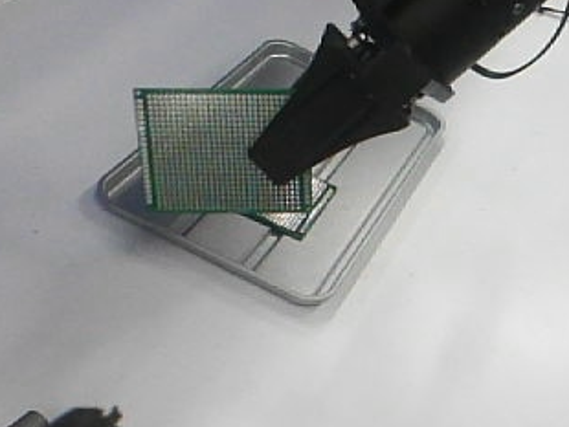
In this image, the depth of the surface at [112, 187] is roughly 20.7 inches.
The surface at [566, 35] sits 32.6 inches from the camera.
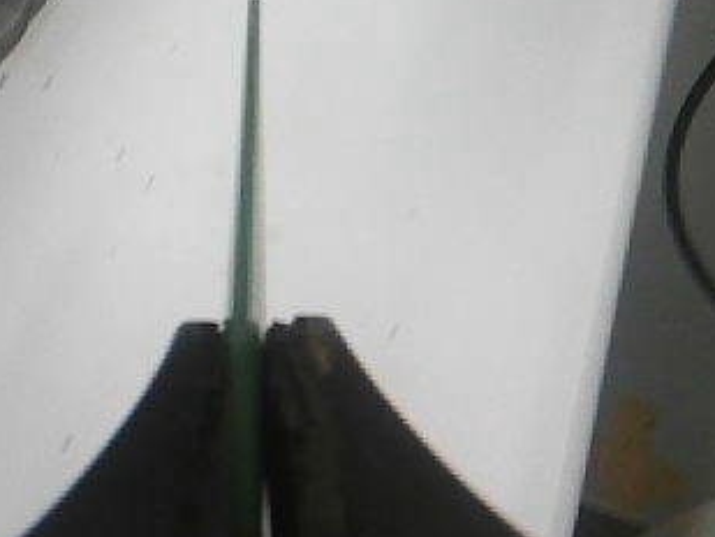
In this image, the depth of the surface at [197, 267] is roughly 13.9 inches.
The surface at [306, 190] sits 14.6 inches from the camera.
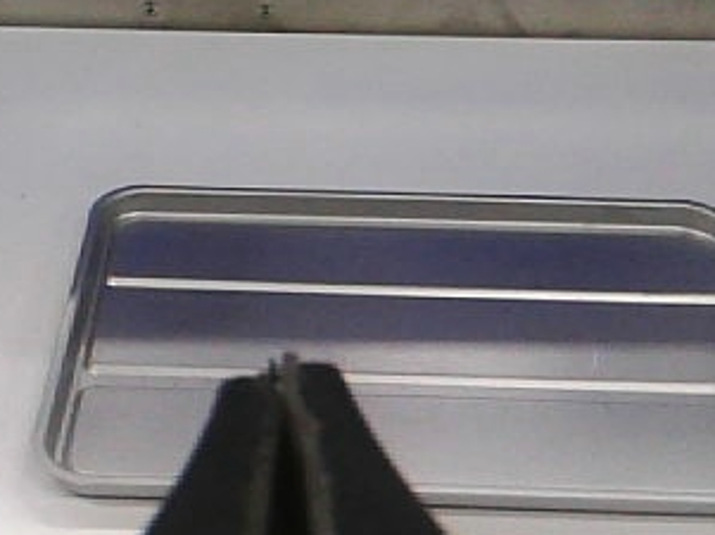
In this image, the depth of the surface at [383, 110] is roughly 20.2 inches.
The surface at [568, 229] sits 17.5 inches from the camera.
